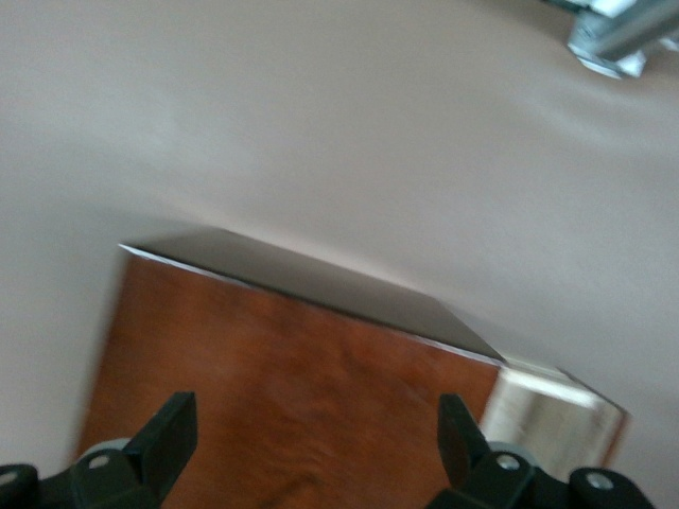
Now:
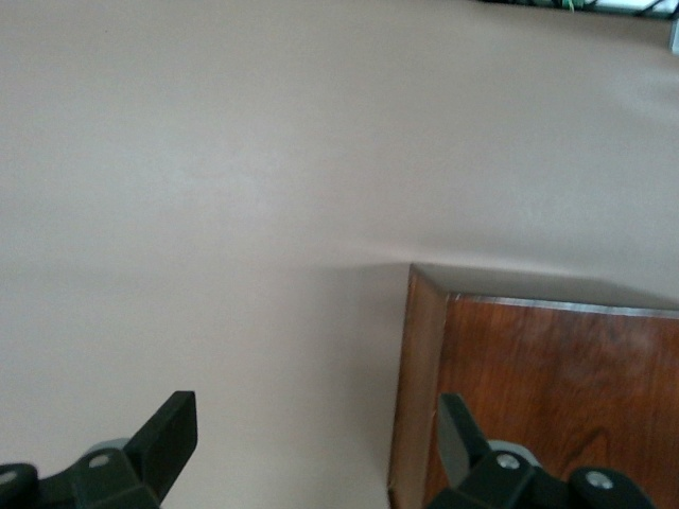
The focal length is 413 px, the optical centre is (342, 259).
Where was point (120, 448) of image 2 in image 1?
on the gripper
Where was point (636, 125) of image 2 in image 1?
[518, 126]
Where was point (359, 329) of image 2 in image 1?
hidden
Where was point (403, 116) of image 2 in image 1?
[244, 46]
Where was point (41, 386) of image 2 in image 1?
out of view
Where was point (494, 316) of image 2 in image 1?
[186, 290]
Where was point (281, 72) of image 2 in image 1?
out of view
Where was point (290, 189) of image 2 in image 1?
[87, 103]
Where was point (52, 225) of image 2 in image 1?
out of view
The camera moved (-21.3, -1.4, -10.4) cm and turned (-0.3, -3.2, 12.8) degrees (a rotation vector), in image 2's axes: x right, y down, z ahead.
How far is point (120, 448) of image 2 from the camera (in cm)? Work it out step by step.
Match in image 1: it moves with the camera, so can't triangulate
Depth ≈ 11.5 cm
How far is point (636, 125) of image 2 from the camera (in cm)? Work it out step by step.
Match in image 1: (518, 126)
Lens distortion: small
Corrected for the turn = (518, 126) rotated by (0.3, 3.2, -12.8) degrees = (511, 81)
Shift in x = 511 - 636 = -125 px
Pixels from centre = 511 - 342 = 169 px
Depth = (focal length · move right - pixels from centre · move ahead) / shift = (413 · (-21.3) - 169 · (-10.4)) / (-125) = (-8796.9 - (-1757.6)) / (-125) = -7039.3 / (-125) = 56.3 cm
